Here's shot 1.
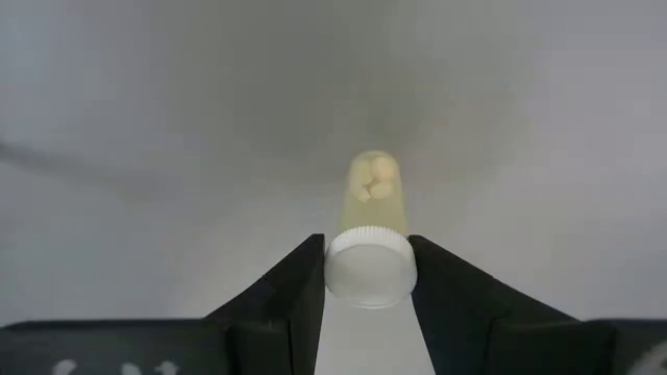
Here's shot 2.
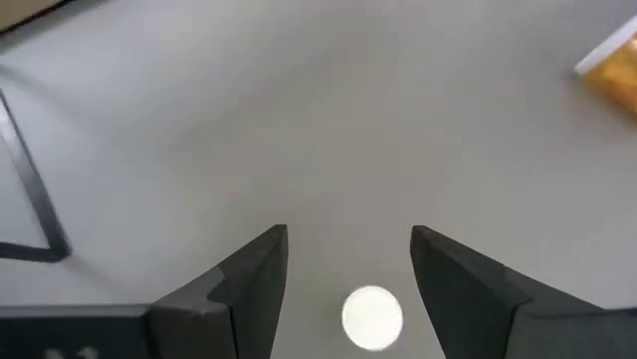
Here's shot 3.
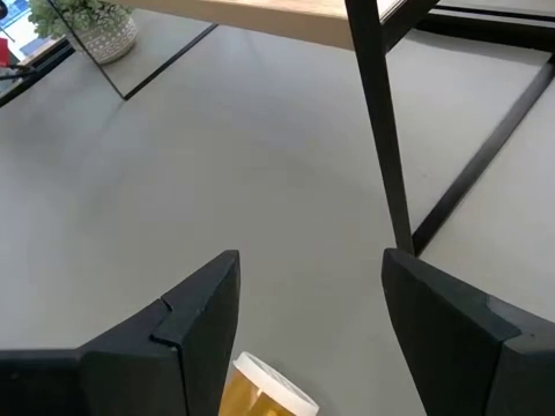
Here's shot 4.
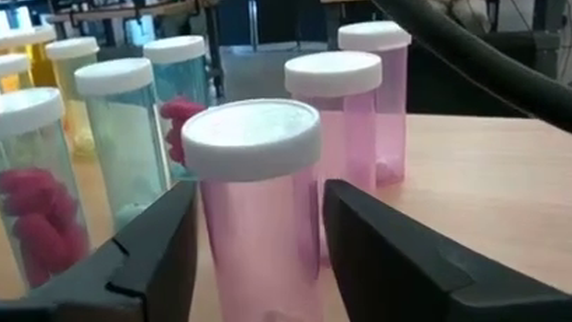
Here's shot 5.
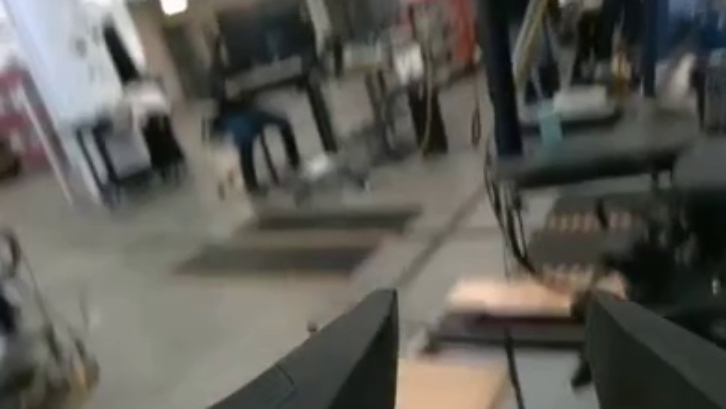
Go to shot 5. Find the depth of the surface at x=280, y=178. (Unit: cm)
479.4
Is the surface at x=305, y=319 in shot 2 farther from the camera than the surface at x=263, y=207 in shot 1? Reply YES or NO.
YES
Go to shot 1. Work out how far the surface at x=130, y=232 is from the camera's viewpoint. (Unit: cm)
18.3
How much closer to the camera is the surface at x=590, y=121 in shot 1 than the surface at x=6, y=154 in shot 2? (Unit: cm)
9.4
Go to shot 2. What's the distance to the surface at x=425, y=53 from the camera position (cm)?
25.4
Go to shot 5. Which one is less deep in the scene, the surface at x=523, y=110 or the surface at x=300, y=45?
surface at x=523, y=110
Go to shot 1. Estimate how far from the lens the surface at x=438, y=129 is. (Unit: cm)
15.2
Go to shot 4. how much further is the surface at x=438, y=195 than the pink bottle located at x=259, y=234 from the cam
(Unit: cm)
8.9
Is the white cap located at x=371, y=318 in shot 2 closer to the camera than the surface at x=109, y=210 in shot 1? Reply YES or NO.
YES
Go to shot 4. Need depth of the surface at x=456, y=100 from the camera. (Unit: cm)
244.5
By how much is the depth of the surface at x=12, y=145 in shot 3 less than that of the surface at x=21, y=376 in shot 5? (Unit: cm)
250.9
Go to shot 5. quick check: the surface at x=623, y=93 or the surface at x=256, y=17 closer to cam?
surface at x=623, y=93
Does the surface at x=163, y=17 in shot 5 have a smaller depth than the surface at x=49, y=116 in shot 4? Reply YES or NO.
NO
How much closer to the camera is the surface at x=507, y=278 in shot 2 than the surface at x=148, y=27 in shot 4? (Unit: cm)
313.0
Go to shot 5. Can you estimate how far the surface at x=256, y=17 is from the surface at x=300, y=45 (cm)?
35.4
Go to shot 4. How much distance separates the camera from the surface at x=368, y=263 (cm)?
9.0
